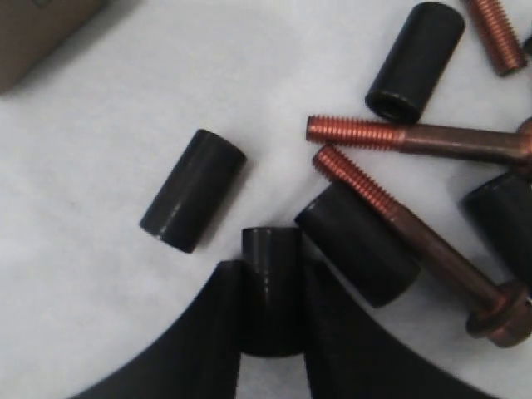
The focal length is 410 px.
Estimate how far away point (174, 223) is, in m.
0.113
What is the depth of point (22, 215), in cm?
12.9
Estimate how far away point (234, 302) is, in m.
0.096
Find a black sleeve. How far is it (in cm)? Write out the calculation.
Position in the image: (273, 292)
Edges: (271, 227), (273, 356)
Span in pixels = √((273 - 271)² + (356 - 227)²) = 129 px
True span ≈ 3.2 cm
Depth = focal length · true span / span in pixels = 410 · 3.2 / 129 = 10.2 cm
